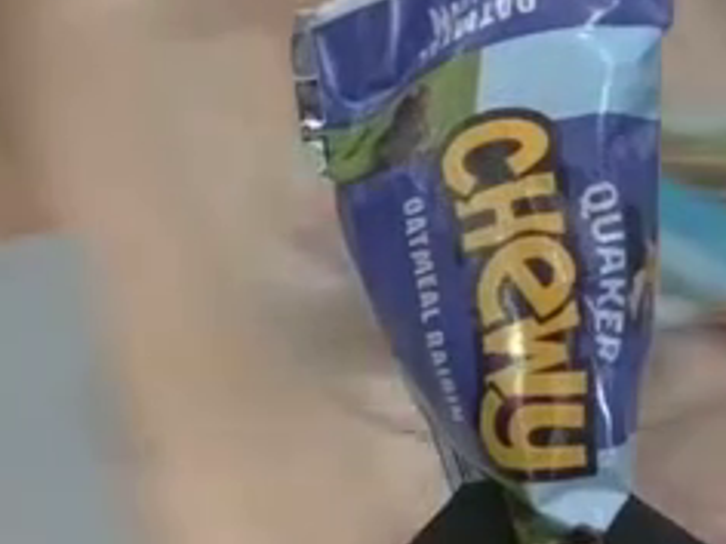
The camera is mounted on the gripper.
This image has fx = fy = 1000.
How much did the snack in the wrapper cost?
Can't tell from the photo.
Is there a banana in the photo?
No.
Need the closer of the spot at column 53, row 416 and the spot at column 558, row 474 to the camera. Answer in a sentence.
The spot at column 558, row 474 is nearer the lens.
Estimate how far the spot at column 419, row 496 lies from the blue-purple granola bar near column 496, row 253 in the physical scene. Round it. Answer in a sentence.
I'd say 0.22 m.
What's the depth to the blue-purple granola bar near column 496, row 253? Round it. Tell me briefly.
0.11 m.
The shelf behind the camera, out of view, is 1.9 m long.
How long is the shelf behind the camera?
The shelf behind the camera is 1.9 m long.
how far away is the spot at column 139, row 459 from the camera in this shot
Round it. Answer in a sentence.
The spot at column 139, row 459 sits about 0.33 m away.
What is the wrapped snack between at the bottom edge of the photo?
The black gripper tips.
